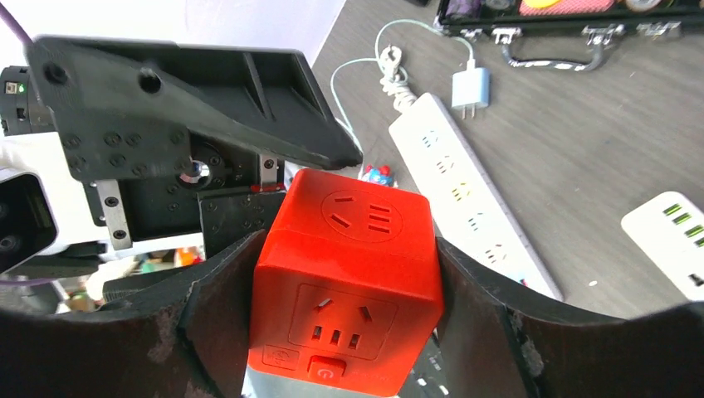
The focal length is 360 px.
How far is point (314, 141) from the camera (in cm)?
12.0
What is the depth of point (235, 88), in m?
0.156
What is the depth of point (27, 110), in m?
0.196
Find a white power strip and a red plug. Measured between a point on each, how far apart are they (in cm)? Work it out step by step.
White power strip: at (475, 220), depth ≈ 42.0 cm
Red plug: at (348, 290), depth ≈ 10.8 cm
Offset across the image ≈ 14.4 cm
Depth offset = 42.0 − 10.8 = 31.2 cm
Total distance = √(offset across the image² + depth offset²) = √(14.4² + 31.2²) = 34.4 cm
